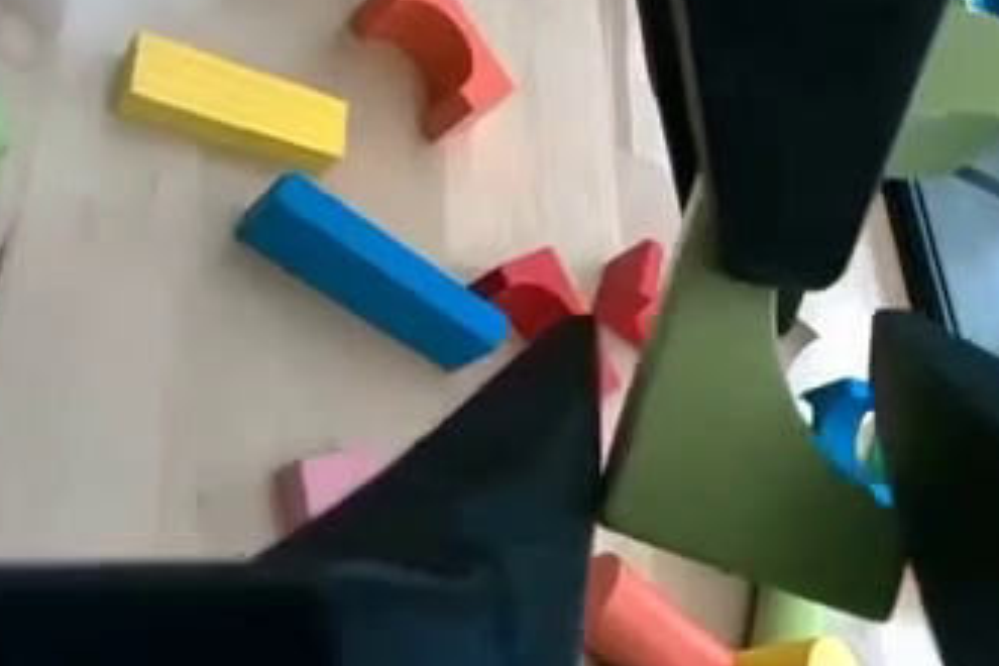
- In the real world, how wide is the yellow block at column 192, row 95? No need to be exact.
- Around 26 millimeters.
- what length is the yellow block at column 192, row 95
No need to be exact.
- Around 71 millimeters.
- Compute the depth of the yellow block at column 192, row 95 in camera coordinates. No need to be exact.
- Around 310 millimeters.
